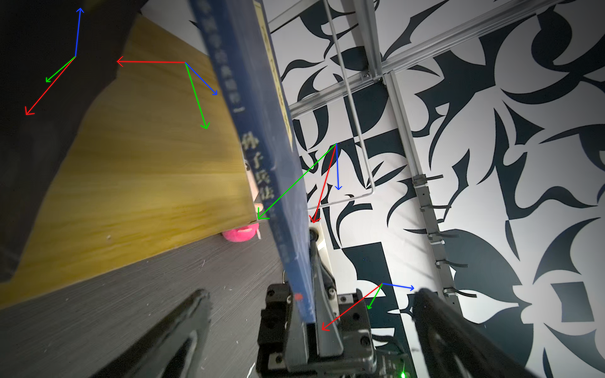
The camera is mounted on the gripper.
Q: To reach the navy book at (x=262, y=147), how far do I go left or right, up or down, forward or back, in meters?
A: Left by 0.02 m, up by 0.06 m, forward by 0.01 m
